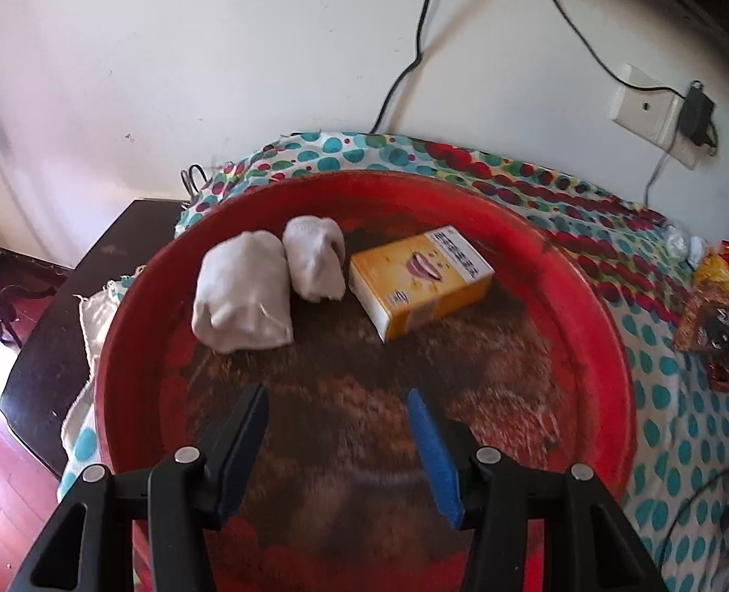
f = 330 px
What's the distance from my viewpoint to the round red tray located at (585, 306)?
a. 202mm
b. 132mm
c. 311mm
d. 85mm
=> a
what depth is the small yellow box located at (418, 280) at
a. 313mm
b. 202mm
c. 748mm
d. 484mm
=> b
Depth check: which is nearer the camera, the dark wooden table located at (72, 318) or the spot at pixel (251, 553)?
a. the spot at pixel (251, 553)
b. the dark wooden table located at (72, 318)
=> a
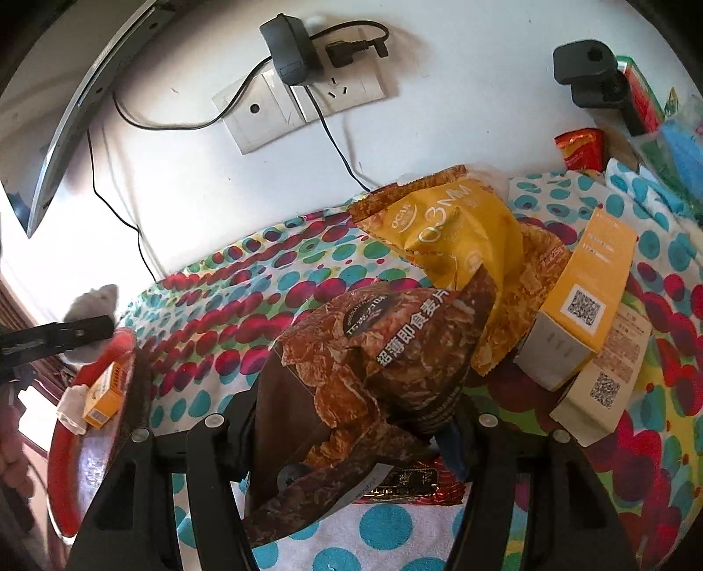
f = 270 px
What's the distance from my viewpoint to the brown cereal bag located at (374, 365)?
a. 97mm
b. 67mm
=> b
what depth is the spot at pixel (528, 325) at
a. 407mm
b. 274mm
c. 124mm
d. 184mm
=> c
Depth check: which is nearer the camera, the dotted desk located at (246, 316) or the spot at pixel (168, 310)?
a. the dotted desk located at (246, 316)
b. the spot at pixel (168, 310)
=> a
